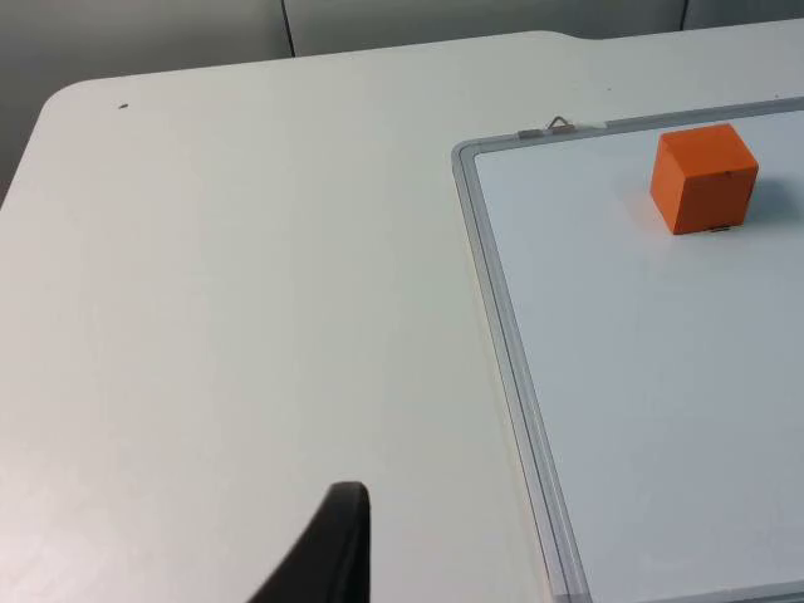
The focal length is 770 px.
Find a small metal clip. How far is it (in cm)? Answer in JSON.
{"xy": [559, 126], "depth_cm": 63.6}
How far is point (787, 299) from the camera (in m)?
0.490
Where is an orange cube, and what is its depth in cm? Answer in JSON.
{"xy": [702, 180], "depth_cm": 50.0}
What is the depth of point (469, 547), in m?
0.403
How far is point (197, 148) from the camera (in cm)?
65.8
